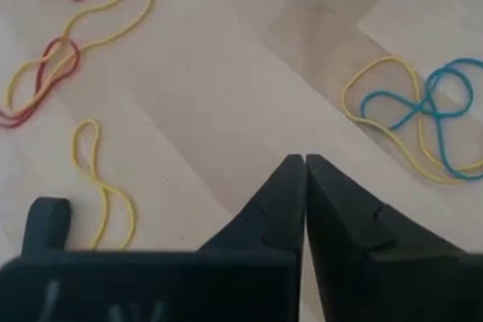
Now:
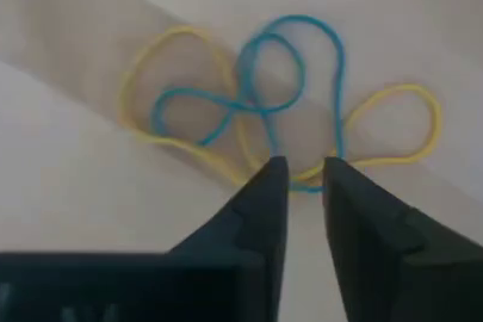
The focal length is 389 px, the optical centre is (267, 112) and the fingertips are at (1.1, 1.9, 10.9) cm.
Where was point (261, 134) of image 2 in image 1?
[433, 131]
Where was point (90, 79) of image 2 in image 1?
[328, 80]
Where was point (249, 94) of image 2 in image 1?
[429, 104]
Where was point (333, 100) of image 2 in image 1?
out of view
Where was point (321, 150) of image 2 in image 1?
[478, 153]
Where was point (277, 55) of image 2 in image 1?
[453, 82]
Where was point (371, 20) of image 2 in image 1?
out of view
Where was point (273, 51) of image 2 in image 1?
[451, 80]
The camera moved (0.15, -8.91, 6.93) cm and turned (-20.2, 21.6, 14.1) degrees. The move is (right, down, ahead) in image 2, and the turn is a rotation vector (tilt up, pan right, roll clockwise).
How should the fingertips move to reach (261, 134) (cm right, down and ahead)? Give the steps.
In image 1: (433, 131)
Lens distortion: small
Corrected for the turn = (433, 131) rotated by (20.2, -21.6, -14.1) degrees = (265, -29)
Shift in y = -29 - 134 = -163 px
Pixels from centre = -29 - 112 = -141 px
Depth = (focal length * move down - pixels from centre * move ahead) / shift = (389 * (-8.91) - (-141) * 6.93) / (-163) = (-3465.99 - (-977.13)) / (-163) = -2488.86 / (-163) = 15.3 cm
Right of the camera = (x - centre x) * depth / focal length = (261 - 267) * 15.3 / 389 = -0.2 cm
Down from the camera = (y - centre y) * depth / focal length = (134 - 112) * 15.3 / 389 = 0.9 cm
From the fingertips = (right, down, depth) - fingertips = (-0.2, 0.9, 15.3) - (1.1, 1.9, 10.9) = (-1.3, -1.0, 4.4) cm
Would closing now pinch that exact spot? no
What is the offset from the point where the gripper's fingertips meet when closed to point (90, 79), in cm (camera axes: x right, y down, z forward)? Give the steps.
In image 1: (328, 80)
Lens distortion: small
Corrected for the turn = (328, 80) rotated by (20.2, -21.6, -14.1) degrees = (148, -68)
Shift in y = -68 - 79 = -147 px
Pixels from centre = -68 - 112 = -180 px
Depth = (focal length * move down - pixels from centre * move ahead) / shift = (389 * (-8.91) - (-180) * 6.93) / (-147) = (-3465.99 - (-1247.4)) / (-147) = -2218.59 / (-147) = 15.1 cm
Right of the camera = (x - centre x) * depth / focal length = (90 - 267) * 15.1 / 389 = -6.9 cm
Down from the camera = (y - centre y) * depth / focal length = (79 - 112) * 15.1 / 389 = -1.3 cm
From the fingertips = (right, down, depth) - fingertips = (-6.9, -1.3, 15.1) - (1.1, 1.9, 10.9) = (-8.0, -3.2, 4.2) cm
Would closing now pinch that exact spot? no
